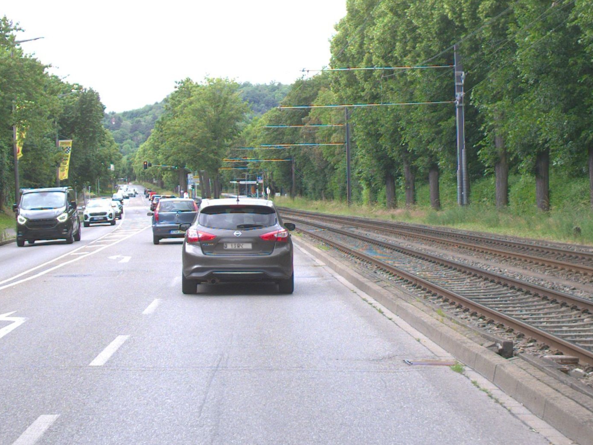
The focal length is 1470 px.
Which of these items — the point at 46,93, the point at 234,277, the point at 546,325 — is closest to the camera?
the point at 546,325

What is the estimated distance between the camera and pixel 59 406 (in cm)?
1055

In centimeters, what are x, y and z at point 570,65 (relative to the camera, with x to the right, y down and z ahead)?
(931, -532, 5030)

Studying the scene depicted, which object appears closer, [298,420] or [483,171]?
[298,420]

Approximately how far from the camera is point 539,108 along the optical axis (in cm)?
5602

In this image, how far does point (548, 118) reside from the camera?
56201mm

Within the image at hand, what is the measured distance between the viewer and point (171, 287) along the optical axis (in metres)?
25.0

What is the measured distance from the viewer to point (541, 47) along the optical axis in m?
51.4

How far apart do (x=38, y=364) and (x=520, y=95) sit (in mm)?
47340

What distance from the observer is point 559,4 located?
171 feet

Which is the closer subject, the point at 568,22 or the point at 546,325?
the point at 546,325

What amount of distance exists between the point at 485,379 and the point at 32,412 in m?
4.12

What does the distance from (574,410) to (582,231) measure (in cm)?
3413

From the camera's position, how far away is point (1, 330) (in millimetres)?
16918

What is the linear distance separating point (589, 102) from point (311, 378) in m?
40.2

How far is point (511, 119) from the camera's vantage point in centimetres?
6502

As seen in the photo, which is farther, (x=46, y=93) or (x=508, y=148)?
(x=46, y=93)

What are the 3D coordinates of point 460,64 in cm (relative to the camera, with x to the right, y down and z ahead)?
(788, -755, 7090)

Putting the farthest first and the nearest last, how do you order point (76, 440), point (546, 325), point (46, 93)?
1. point (46, 93)
2. point (546, 325)
3. point (76, 440)

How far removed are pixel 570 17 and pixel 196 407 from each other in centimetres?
4179

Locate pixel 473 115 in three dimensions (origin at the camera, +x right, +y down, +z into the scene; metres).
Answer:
(8.49, -5.10, 70.88)

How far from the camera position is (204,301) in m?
21.6

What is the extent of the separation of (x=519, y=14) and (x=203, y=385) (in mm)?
47557
